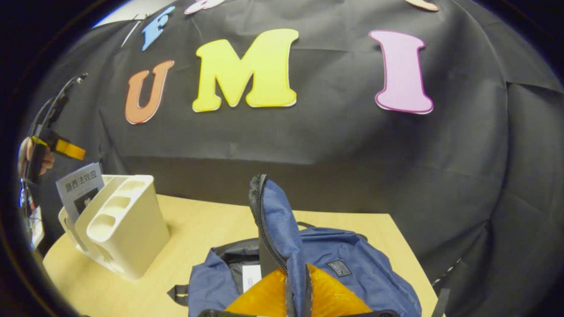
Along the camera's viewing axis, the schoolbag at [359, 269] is 28.4 centimetres out.
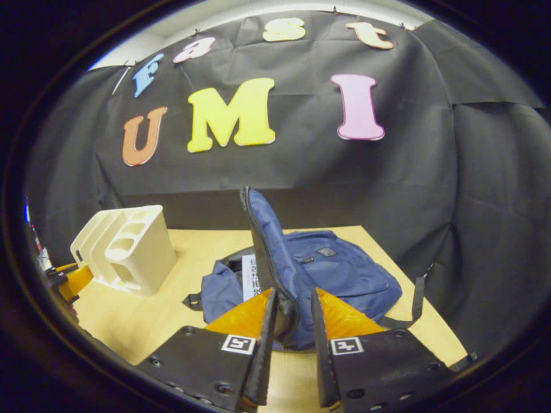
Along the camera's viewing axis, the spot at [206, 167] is 66.5 centimetres out.
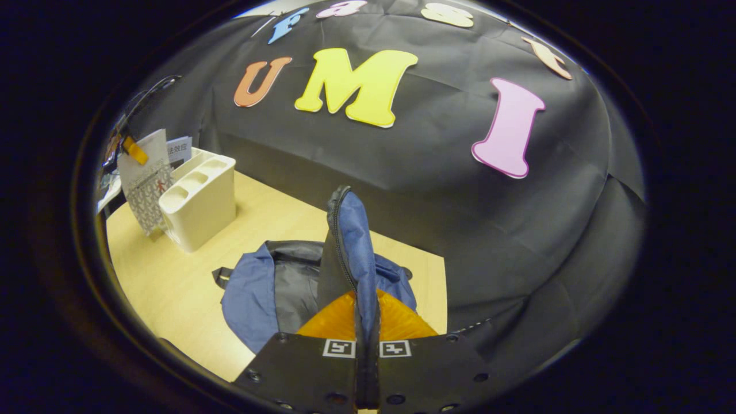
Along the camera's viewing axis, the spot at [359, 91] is 39.6 centimetres out.
